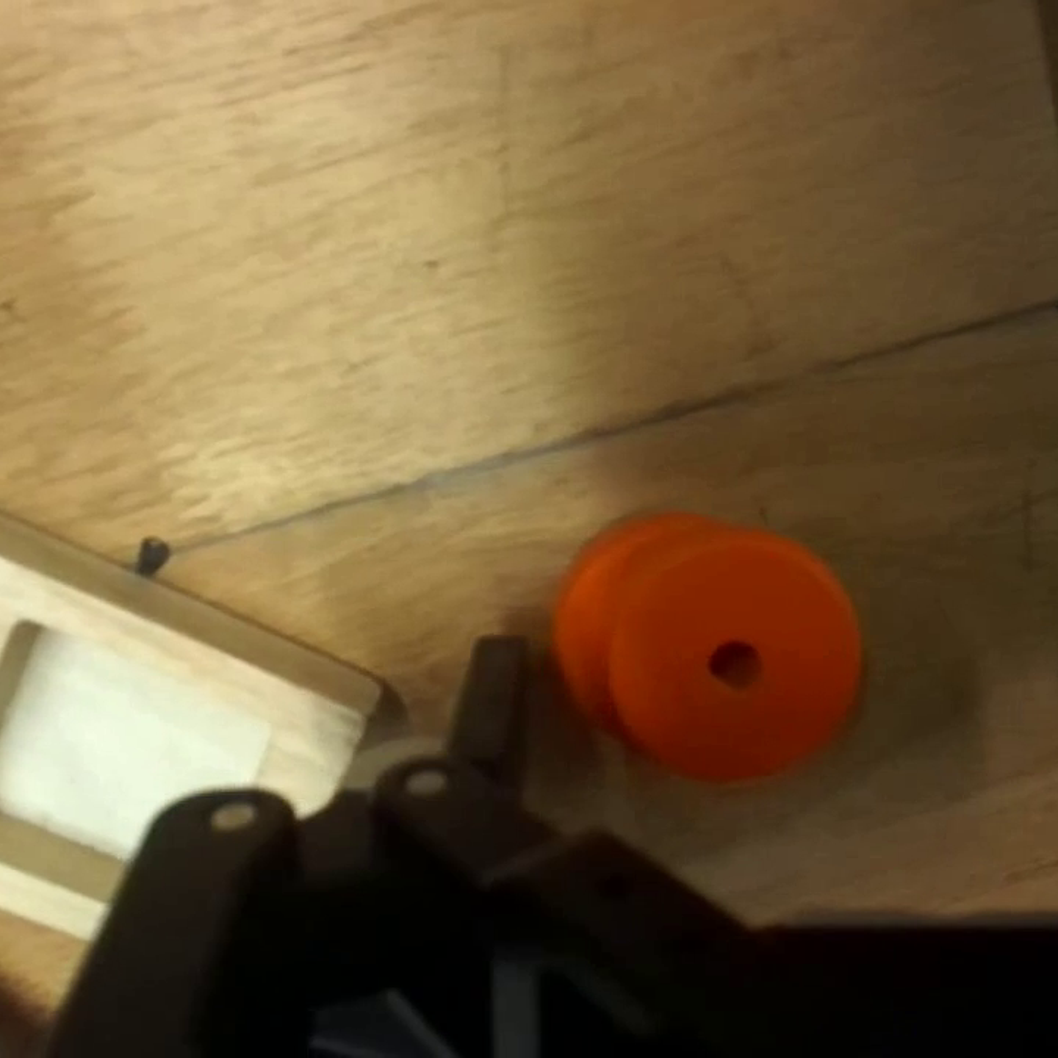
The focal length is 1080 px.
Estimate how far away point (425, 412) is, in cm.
16.1
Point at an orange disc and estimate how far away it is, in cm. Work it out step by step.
Location: (706, 626)
Opposite edges: (555, 614), (857, 685)
Apparent span = √((857 − 555)² + (685 − 614)²) = 310 px
Actual span ≈ 4.5 cm
Distance from the camera = focal length × actual span ÷ apparent span = 1080 × 4.5 ÷ 310 = 15.7 cm
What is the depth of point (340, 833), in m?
0.114
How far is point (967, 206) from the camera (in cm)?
15.6
